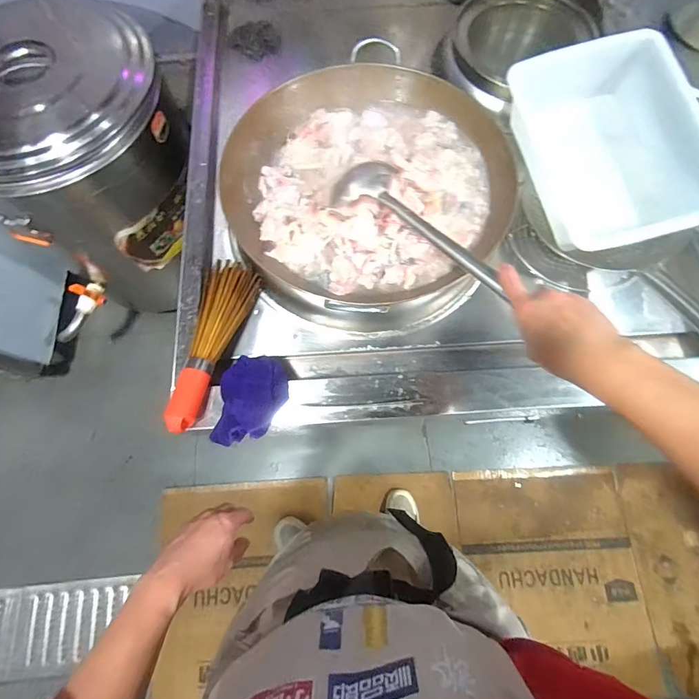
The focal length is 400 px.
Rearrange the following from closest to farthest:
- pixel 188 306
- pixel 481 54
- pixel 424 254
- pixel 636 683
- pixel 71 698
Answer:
1. pixel 71 698
2. pixel 424 254
3. pixel 188 306
4. pixel 481 54
5. pixel 636 683

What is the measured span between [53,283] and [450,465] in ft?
4.955

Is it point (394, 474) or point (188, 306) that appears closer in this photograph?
point (188, 306)

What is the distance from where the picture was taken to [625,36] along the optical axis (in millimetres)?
672

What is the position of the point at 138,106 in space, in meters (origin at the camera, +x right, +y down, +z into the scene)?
(-0.465, -0.536, 0.845)

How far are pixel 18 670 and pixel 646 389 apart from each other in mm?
1811

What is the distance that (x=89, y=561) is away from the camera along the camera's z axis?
55.54 inches

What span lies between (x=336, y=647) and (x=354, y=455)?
1218mm

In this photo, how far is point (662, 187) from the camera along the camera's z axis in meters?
0.719

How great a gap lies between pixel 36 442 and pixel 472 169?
5.504 feet

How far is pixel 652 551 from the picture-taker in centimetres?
146.3

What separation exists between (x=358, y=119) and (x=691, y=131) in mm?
575

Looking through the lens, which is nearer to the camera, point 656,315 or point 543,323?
point 543,323

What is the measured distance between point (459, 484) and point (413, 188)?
108.6 centimetres

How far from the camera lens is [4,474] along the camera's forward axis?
57.60 inches

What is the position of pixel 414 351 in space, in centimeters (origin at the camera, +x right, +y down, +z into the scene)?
(12.3, -0.1, 77.4)

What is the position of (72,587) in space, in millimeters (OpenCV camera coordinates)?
(-903, 765, 1370)

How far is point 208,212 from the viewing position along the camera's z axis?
79.8 centimetres

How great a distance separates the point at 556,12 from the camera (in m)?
0.849

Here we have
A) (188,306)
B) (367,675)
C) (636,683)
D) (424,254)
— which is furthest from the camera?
(636,683)

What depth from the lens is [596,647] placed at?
1.361 meters

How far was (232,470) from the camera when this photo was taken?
141.6cm

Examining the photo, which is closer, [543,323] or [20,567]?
[543,323]
